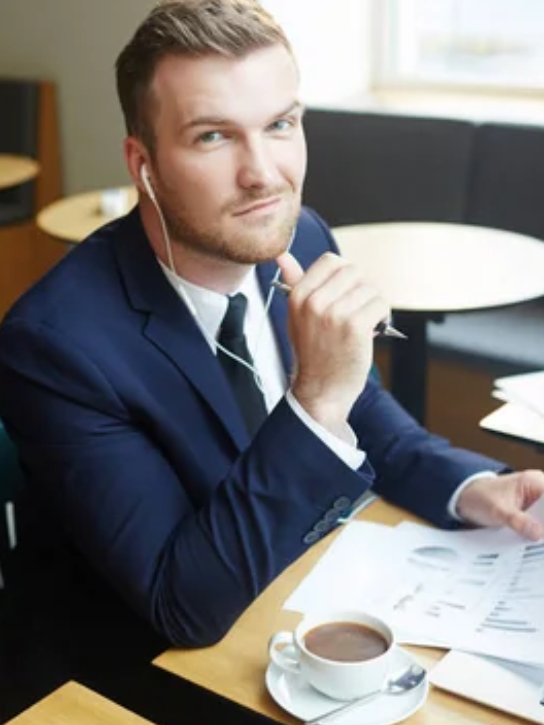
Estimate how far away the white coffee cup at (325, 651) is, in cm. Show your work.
Endpoints: (268, 650), (396, 650)
True span ≈ 10.9 cm
Apparent span = 396 − 268 = 128 px
Focal length ≈ 1170 px
Distance = focal length × true span ÷ apparent span = 1170 × 10.9 ÷ 128 = 99.6 cm
